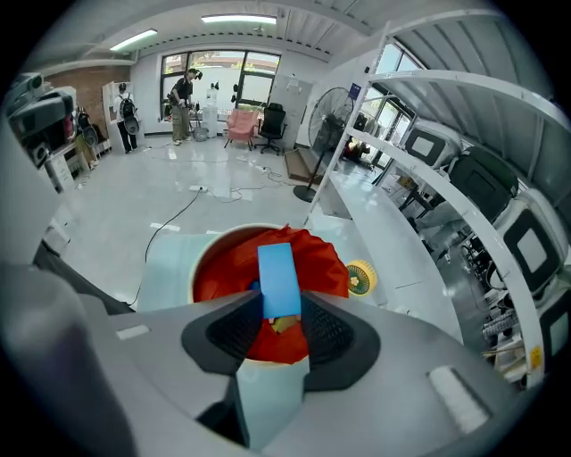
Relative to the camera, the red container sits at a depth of seven inches.
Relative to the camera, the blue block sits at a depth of four inches.
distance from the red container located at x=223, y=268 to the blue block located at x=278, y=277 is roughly four inches
